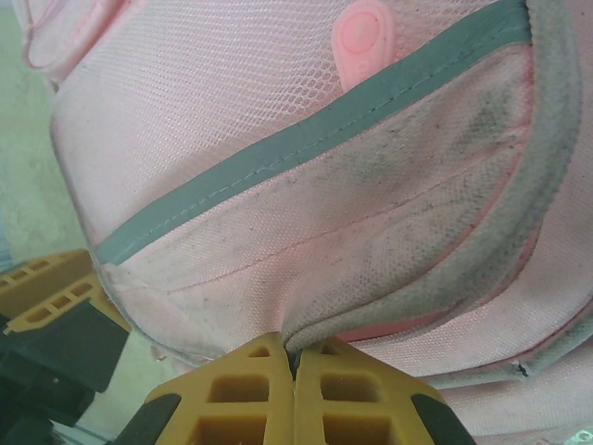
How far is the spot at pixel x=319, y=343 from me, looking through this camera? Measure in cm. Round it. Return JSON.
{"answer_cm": 8}
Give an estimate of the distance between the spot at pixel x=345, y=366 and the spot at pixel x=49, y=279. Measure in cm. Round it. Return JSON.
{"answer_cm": 22}
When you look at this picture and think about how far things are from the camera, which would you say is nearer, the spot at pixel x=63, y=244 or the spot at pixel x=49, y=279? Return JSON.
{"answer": "spot at pixel x=49, y=279"}
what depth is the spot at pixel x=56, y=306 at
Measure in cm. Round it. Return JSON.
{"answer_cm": 20}
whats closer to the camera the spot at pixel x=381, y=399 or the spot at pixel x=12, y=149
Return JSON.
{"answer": "spot at pixel x=381, y=399"}
